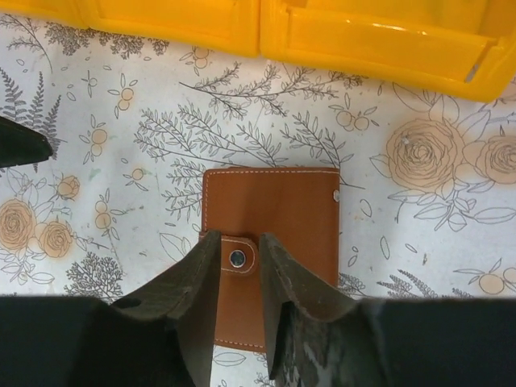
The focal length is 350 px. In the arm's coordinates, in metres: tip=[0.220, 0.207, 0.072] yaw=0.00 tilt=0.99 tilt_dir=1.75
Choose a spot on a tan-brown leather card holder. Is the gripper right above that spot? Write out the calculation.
Tan-brown leather card holder: at (279, 201)
Where the gripper would land: (270, 236)
Gap right in the picture ≈ 0.009 m
Gap up in the picture ≈ 0.020 m
Picture right, in the arm's axes = (cos(yaw), sin(yaw)) = (cos(0.00), sin(0.00)) = (1.000, 0.000)
Picture up, in the arm's axes = (-sin(yaw), cos(yaw)) = (0.000, 1.000)
Move = gap right * picture right + gap up * picture up = 0.009 * (1.000, 0.000) + 0.020 * (0.000, 1.000) = (0.009, 0.020) m
Goal = tip + move = (0.220, 0.207) + (0.009, 0.020) = (0.229, 0.227) m
Length of the move = sqrt(0.009^2 + 0.020^2) = 0.022 m
Lined up (within 0.02 m)? 0.022 >= 0.02, so no
